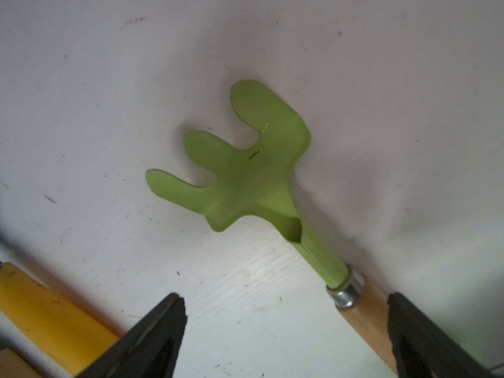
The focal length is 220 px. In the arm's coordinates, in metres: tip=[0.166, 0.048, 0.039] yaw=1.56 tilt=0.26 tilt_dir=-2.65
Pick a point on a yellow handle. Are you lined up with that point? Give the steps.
Yellow handle: at (72, 338)
Spot straight below the gripper: (289, 256)
Offset right in the picture ≈ -0.129 m
Offset up in the picture ≈ -0.050 m
Picture right, in the arm's axes = (cos(yaw), sin(yaw)) = (cos(1.56), sin(1.56)) = (0.011, 1.000)
Picture up, in the arm's axes = (-sin(yaw), cos(yaw)) = (-1.000, 0.011)
Move = offset right * picture right + offset up * picture up = -0.129 * (0.011, 1.000) + (-0.050) * (-1.000, 0.011) = (0.049, -0.130) m
Goal = tip + move = (0.166, 0.048) + (0.049, -0.130) = (0.215, -0.082) m
Length of the move = sqrt(0.049^2 + (-0.130)^2) = 0.139 m
Lined up (within 0.02 m)? 0.139 >= 0.02, so no
